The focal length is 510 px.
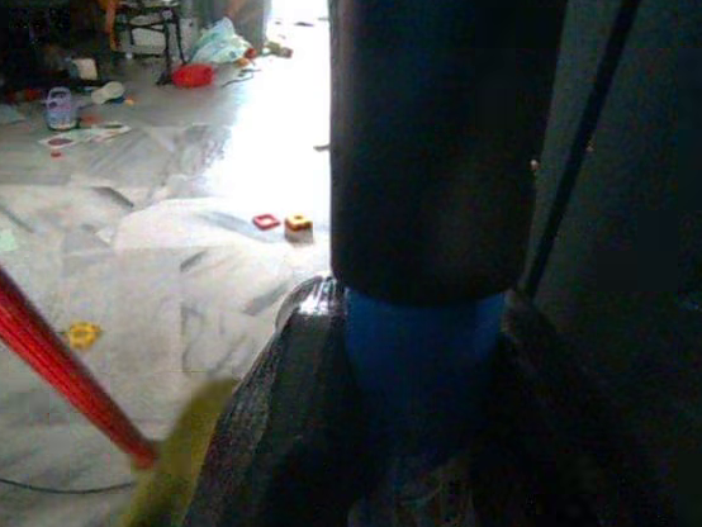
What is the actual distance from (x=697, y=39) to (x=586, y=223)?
0.160 meters

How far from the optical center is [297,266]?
146.1 centimetres

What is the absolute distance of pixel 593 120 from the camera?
0.417 m

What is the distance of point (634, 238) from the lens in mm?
443

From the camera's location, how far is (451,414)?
0.068m

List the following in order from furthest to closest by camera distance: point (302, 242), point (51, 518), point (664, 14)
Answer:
1. point (302, 242)
2. point (51, 518)
3. point (664, 14)

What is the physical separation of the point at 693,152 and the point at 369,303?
16.84 inches

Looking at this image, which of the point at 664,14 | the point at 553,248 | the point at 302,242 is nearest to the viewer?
the point at 664,14

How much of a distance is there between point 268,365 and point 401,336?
1.8 centimetres

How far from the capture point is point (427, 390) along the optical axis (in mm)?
66

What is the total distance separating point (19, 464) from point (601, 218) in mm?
1029

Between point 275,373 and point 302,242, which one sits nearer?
point 275,373

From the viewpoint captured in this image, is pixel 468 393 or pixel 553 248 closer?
pixel 468 393

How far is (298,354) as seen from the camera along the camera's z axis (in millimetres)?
66

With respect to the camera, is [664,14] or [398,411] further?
[664,14]

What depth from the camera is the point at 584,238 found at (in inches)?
18.41

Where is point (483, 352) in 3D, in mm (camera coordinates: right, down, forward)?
(17, 11, 66)

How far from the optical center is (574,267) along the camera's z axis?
0.486 metres

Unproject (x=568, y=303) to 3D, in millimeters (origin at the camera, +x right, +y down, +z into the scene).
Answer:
(214, 39, 506)

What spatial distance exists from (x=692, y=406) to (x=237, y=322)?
98.8 centimetres

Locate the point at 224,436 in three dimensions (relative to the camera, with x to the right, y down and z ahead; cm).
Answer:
(-1.5, 2.1, 6.2)

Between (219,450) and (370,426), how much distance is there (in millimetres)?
21

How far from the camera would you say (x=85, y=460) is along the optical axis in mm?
943
